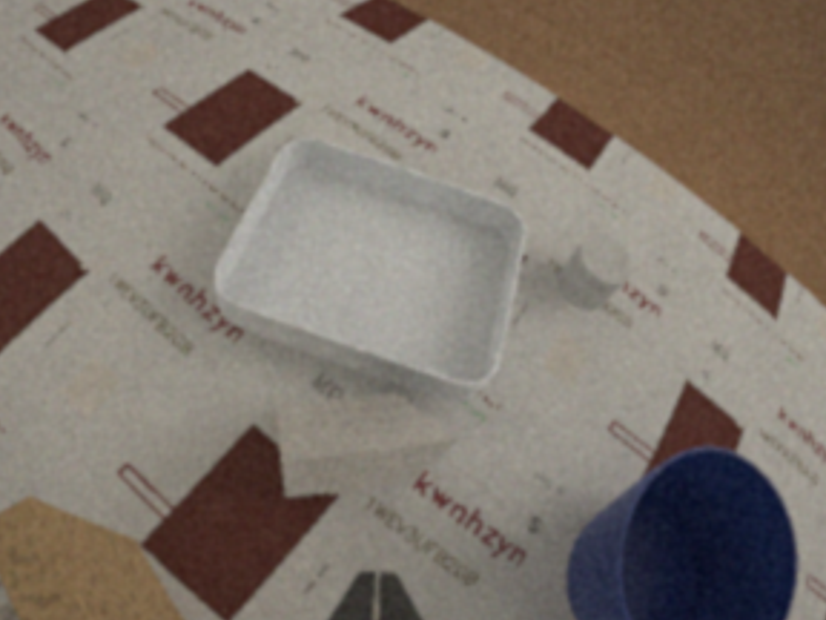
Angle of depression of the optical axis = 60 degrees
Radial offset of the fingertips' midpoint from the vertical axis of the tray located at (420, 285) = 172 millimetres
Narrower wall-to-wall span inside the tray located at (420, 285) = 118 millimetres
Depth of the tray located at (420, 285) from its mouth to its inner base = 24 millimetres
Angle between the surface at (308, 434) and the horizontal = 60 degrees
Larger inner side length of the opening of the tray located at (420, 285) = 149 millimetres
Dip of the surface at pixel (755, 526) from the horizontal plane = 81 degrees
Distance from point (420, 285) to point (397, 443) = 138 millimetres
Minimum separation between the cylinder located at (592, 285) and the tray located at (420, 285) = 32 millimetres
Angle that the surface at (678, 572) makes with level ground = 0 degrees
